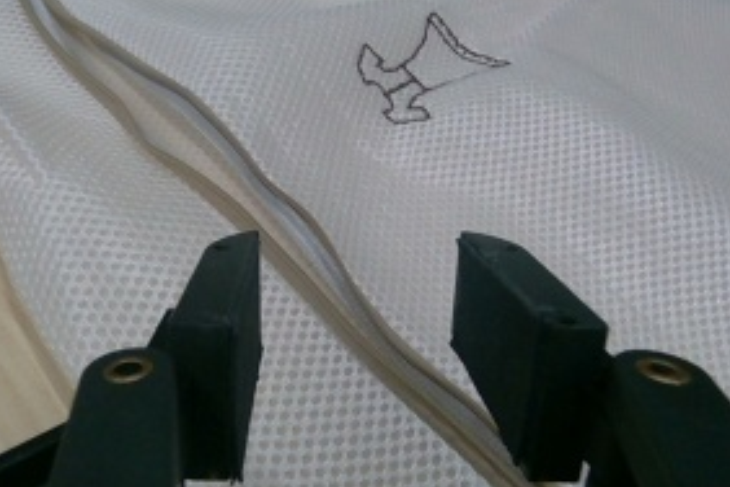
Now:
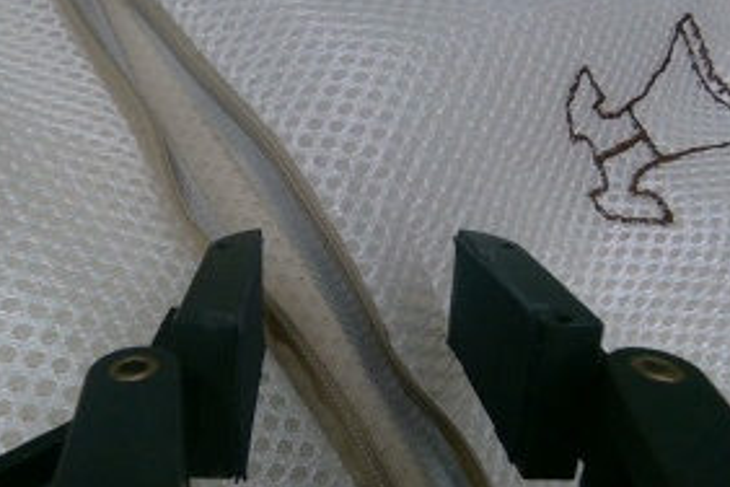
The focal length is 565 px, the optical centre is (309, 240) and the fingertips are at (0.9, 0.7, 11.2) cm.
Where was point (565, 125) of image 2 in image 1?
[358, 75]
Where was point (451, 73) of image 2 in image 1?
[288, 60]
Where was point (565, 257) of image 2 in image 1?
[369, 142]
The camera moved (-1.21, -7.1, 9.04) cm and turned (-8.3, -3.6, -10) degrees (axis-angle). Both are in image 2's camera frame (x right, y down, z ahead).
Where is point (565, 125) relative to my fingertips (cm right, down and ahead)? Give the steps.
In image 1: (358, 75)
Lens distortion: small
With the camera's turn undone = (358, 75) rotated by (8.3, 3.6, 10) degrees = (435, -5)
Shift in x = 435 - 565 = -130 px
Pixels from centre = 435 - 309 = 126 px
Depth = (focal length × move right - pixels from centre × move ahead) / shift = (565 × (-1.21) - 126 × 9.04) / (-130) = (-683.65 - 1139.04) / (-130) = -1822.69 / (-130) = 14.0 cm
Right of the camera = (x - centre x) × depth / focal length = (565 - 309) × 14.0 / 565 = 6.3 cm
Down from the camera = (y - centre y) × depth / focal length = (125 - 240) × 14.0 / 565 = -2.8 cm
From the fingertips = (right, down, depth) - fingertips = (6.3, -2.8, 14.0) - (0.9, 0.7, 11.2) = (5.4, -3.5, 2.8) cm
Is that point where the fingertips would close? no
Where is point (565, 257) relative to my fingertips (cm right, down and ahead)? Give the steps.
In image 1: (369, 142)
Lens distortion: small
With the camera's turn undone = (369, 142) rotated by (8.3, 3.6, 10) degrees = (432, 70)
Shift in y = 70 - 257 = -187 px
Pixels from centre = 70 - 240 = -170 px
Depth = (focal length × move down - pixels from centre × move ahead) / shift = (565 × (-7.1) - (-170) × 9.04) / (-187) = (-4011.5 - (-1536.8)) / (-187) = -2474.7 / (-187) = 13.2 cm
Right of the camera = (x - centre x) × depth / focal length = (565 - 309) × 13.2 / 565 = 6.0 cm
Down from the camera = (y - centre y) × depth / focal length = (257 - 240) × 13.2 / 565 = 0.4 cm
From the fingertips = (right, down, depth) - fingertips = (6.0, 0.4, 13.2) - (0.9, 0.7, 11.2) = (5.1, -0.3, 2.0) cm
Is that point where the fingertips would close? no
